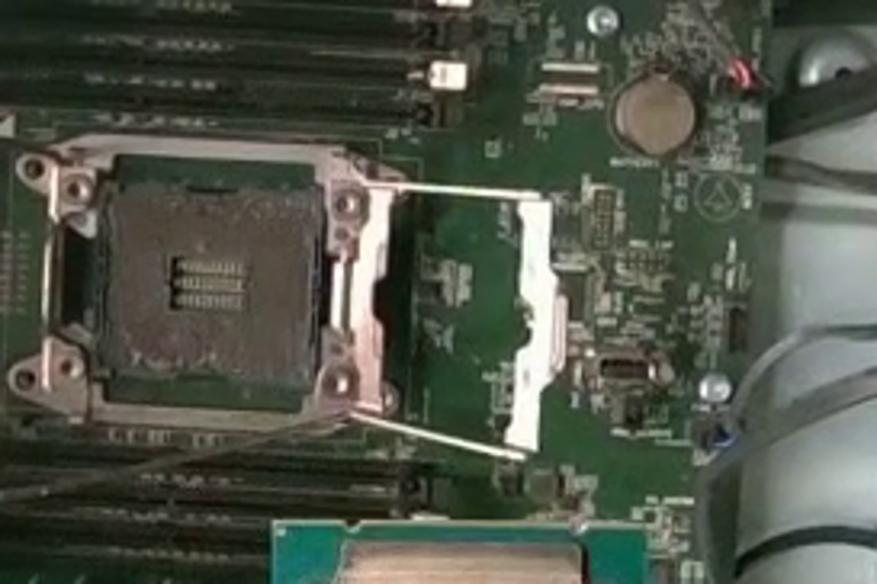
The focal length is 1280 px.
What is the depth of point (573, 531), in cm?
15.5
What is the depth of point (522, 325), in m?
0.338
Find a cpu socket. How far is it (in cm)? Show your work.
Pixel: (210, 267)
Opposite edges: (44, 276), (375, 291)
Span in the image = √((375 − 44)² + (291 − 276)²) = 331 px
Actual span ≈ 8.7 cm
Distance = focal length × actual span ÷ span in the image = 1280 × 8.7 ÷ 331 = 33.6 cm
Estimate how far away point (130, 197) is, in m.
0.334
